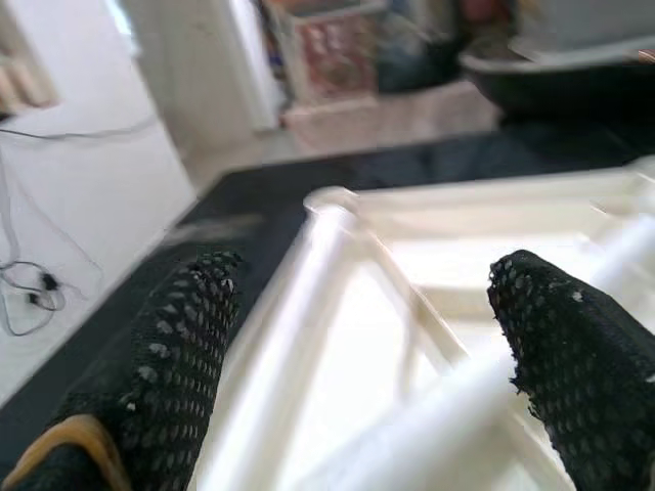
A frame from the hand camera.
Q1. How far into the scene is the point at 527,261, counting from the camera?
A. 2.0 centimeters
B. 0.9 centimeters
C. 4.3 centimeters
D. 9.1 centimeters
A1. D. 9.1 centimeters

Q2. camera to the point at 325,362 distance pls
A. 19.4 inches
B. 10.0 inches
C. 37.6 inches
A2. B. 10.0 inches

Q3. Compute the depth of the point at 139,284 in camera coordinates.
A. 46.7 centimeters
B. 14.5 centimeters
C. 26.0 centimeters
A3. A. 46.7 centimeters

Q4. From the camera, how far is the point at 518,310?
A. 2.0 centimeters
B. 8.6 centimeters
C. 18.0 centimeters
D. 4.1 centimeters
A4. B. 8.6 centimeters

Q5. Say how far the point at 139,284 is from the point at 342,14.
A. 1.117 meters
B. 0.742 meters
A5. B. 0.742 meters

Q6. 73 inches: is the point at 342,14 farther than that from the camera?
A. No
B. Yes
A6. A. No

